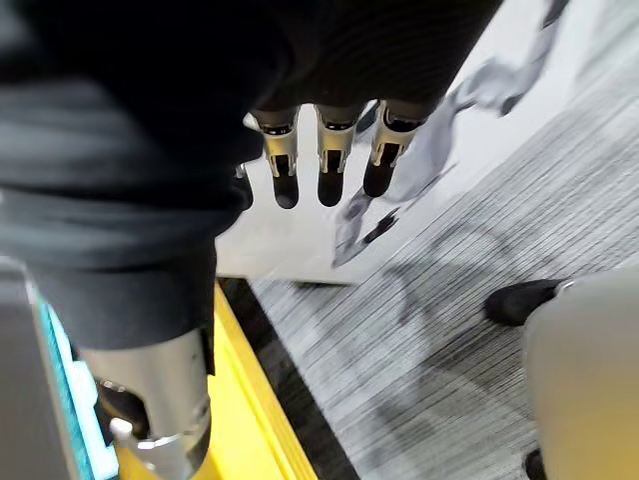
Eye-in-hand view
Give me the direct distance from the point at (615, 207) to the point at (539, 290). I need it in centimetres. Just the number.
15.7
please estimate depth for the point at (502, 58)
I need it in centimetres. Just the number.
28.8
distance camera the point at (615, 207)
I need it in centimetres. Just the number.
41.7
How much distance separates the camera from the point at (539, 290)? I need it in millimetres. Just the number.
434
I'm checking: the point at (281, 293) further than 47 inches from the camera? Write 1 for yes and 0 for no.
0
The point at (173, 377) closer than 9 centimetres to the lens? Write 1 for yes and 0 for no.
1
